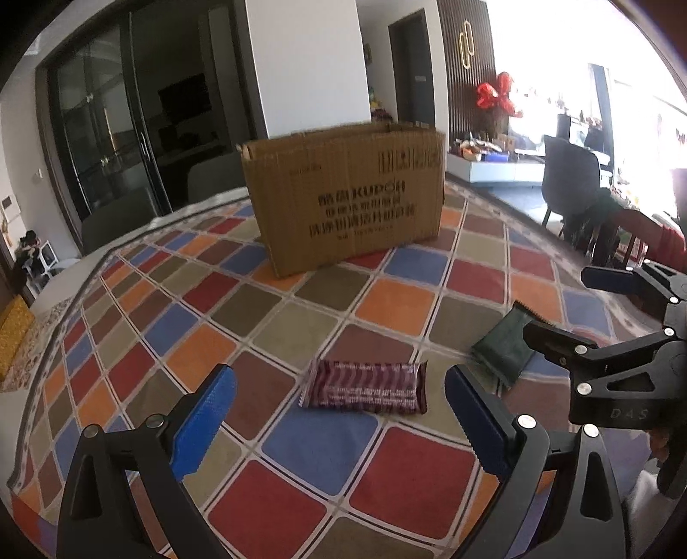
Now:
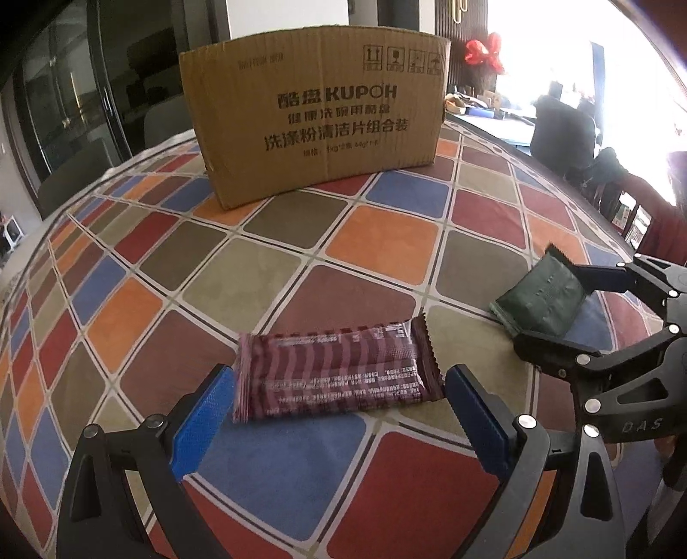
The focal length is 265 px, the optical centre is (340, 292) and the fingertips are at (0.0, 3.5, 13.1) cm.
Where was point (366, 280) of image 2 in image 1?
[381, 334]
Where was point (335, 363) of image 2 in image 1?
[366, 381]
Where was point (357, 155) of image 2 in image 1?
[377, 236]
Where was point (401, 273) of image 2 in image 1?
[405, 329]
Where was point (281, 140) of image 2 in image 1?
[321, 228]
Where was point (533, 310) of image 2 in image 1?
[500, 350]
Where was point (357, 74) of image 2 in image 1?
[375, 176]
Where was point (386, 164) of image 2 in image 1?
[399, 241]
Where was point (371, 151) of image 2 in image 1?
[387, 233]
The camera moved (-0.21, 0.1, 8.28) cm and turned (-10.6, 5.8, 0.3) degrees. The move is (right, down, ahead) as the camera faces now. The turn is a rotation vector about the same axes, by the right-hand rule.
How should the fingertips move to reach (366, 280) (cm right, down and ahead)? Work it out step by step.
Match in image 1: (381, 334)
Lens distortion: too large to triangulate
Depth by eye ≈ 16.1 cm
Right of the camera = (x - centre x) · depth / focal length = (366 - 340) · 16.1 / 265 = 1.6 cm
Down from the camera = (y - centre y) · depth / focal length = (280 - 292) · 16.1 / 265 = -0.7 cm
From the fingertips = (right, down, depth) - fingertips = (1.6, -0.7, 16.1) - (0.0, 3.5, 13.1) = (1.6, -4.2, 3.0) cm
If I closed now, would that point be between the fingertips? no
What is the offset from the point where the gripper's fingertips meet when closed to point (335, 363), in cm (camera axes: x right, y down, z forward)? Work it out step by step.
Match in image 1: (366, 381)
Lens distortion: too large to triangulate
Depth by eye ≈ 12.3 cm
Right of the camera = (x - centre x) · depth / focal length = (335 - 340) · 12.3 / 265 = -0.2 cm
Down from the camera = (y - centre y) · depth / focal length = (363 - 292) · 12.3 / 265 = 3.3 cm
From the fingertips = (right, down, depth) - fingertips = (-0.2, 3.3, 12.3) - (0.0, 3.5, 13.1) = (-0.2, -0.2, -0.8) cm
If I closed now, would that point be between the fingertips? yes
